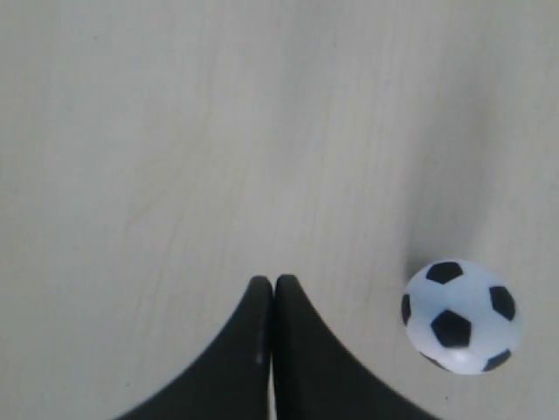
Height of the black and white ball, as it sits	3.5 centimetres.
